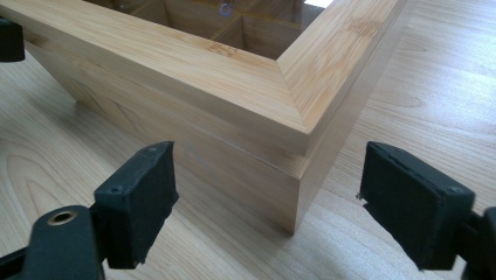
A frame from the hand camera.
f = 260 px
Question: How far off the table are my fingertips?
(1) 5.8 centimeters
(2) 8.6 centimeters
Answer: 1

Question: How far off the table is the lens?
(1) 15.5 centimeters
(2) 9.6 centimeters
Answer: 1

